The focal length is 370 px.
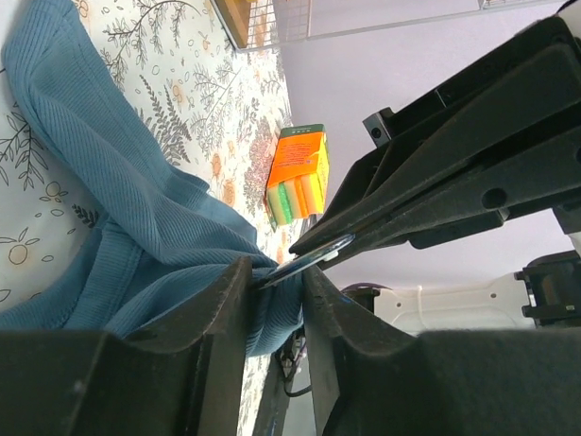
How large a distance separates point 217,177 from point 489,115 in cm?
25.2

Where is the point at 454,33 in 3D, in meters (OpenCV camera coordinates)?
(0.257, -0.288, 0.584)

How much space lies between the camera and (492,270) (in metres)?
0.81

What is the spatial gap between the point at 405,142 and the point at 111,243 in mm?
152

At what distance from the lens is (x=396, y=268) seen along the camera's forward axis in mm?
870

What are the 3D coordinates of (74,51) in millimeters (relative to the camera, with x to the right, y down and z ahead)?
(-105, -81, 175)

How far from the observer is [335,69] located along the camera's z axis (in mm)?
643

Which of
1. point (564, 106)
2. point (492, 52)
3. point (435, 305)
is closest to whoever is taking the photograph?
point (564, 106)

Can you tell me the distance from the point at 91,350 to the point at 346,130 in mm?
711

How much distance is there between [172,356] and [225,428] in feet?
0.17

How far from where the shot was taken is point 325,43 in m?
0.62

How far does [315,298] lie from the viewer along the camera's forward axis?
100mm

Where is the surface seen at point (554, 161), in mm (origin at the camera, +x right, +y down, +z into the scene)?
(96, -21, 137)

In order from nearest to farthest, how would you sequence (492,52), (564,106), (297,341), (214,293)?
(214,293), (564,106), (492,52), (297,341)

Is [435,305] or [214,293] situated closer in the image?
[214,293]

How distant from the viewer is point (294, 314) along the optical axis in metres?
0.13

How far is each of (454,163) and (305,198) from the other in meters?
0.37

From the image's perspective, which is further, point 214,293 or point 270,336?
point 270,336

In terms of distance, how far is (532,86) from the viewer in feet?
0.44

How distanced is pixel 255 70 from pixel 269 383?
1.333ft

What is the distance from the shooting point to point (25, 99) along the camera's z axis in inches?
5.88

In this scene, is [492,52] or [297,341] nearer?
[492,52]

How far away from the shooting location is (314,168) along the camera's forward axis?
50.1 cm
